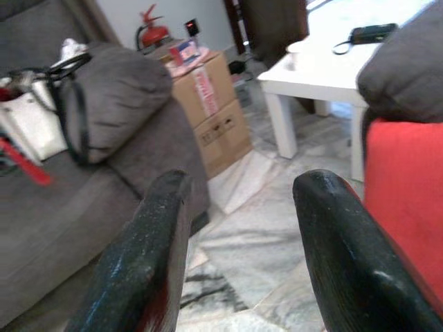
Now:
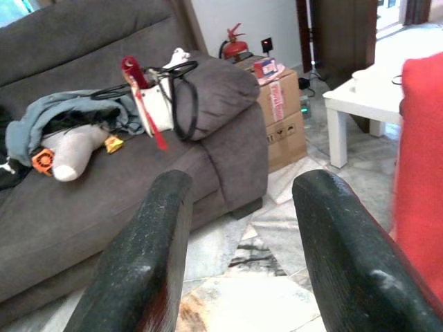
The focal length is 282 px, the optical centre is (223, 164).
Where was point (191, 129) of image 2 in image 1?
[84, 150]
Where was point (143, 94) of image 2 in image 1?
[8, 108]
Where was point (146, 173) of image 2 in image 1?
[31, 220]
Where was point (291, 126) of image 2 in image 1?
[228, 119]
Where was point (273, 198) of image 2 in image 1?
[221, 207]
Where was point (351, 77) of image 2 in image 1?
[286, 52]
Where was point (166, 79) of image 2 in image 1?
[41, 83]
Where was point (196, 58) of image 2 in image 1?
[92, 50]
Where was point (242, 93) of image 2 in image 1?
[147, 90]
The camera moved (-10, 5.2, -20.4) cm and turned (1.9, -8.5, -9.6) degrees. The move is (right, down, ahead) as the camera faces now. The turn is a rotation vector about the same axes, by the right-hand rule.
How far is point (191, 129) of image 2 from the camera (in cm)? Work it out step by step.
In image 1: (84, 150)
Lens distortion: small
Corrected for the turn = (84, 150) rotated by (-1.9, 8.5, 9.6) degrees = (136, 142)
Shift in x = 136 - 191 = -55 px
Pixels from centre = 136 - 223 = -87 px
Depth = (focal length · move right - pixels from centre · move ahead) / shift = (282 · (-10) - (-87) · (-20.4)) / (-55) = (-2820 - 1774.8) / (-55) = -4594.8 / (-55) = 83.5 cm
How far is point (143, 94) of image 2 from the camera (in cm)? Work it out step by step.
In image 1: (8, 108)
Lens distortion: small
Corrected for the turn = (8, 108) rotated by (-1.9, 8.5, 9.6) degrees = (79, 94)
Shift in x = 79 - 143 = -64 px
Pixels from centre = 79 - 223 = -144 px
Depth = (focal length · move right - pixels from centre · move ahead) / shift = (282 · (-10) - (-144) · (-20.4)) / (-64) = (-2820 - 2937.6) / (-64) = -5757.6 / (-64) = 90.0 cm
